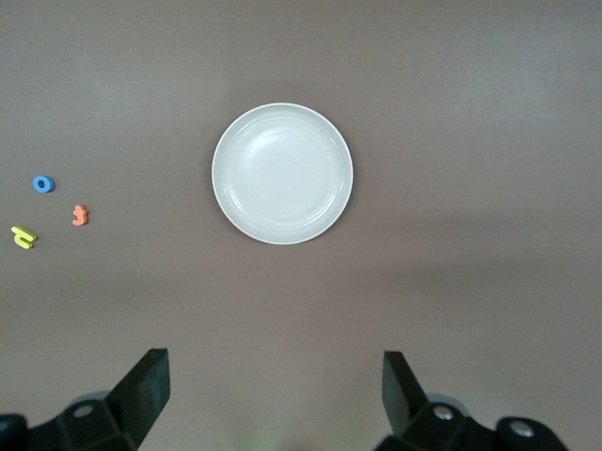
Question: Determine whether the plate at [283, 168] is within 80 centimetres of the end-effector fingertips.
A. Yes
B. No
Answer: A

